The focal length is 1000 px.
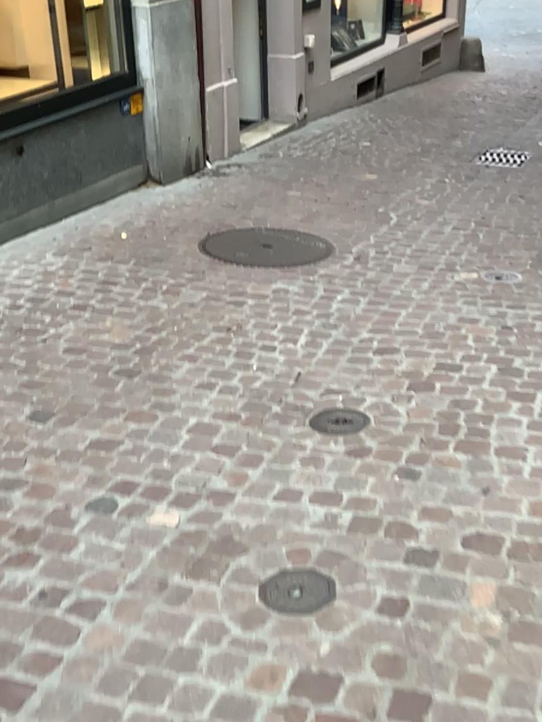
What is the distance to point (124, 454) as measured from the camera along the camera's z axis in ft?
10.4

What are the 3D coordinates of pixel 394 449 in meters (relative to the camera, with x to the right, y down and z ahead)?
(0.39, 0.28, 3.15)

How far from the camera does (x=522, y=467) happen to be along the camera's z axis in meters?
2.99

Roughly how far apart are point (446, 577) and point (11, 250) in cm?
319

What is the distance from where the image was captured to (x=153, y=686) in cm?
218

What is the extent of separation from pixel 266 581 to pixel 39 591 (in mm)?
557

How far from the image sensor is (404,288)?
4.59 meters

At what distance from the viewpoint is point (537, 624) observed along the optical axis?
91.1 inches

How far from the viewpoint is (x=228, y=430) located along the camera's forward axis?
3304 millimetres

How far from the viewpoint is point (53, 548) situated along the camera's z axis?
2.67 metres

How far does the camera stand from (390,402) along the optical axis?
136 inches

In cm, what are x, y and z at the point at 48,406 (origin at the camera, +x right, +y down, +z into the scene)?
(-75, 16, 345)

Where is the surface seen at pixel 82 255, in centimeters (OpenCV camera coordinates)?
(-92, -52, 496)

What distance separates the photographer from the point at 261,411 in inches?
135
